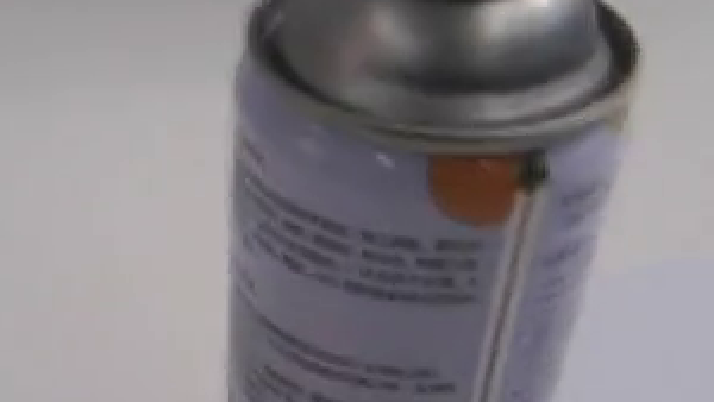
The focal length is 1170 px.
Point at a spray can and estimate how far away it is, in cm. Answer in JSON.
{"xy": [436, 84], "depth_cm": 15.2}
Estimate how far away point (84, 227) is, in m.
0.355
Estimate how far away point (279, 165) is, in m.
0.162
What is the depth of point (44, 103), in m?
0.409
